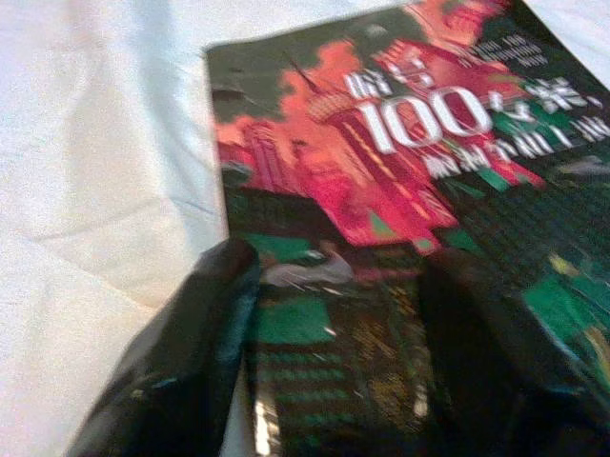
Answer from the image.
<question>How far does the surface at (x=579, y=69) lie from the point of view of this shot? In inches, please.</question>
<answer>5.8 in</answer>
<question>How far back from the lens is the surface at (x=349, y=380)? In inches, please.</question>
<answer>3.5 in</answer>
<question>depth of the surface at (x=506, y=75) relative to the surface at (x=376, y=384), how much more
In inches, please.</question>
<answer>2.2 in</answer>
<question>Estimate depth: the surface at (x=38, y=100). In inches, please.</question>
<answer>6.1 in</answer>
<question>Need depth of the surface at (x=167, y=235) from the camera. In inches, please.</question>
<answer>4.6 in</answer>
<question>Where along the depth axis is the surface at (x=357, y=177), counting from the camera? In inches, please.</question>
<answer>4.8 in</answer>
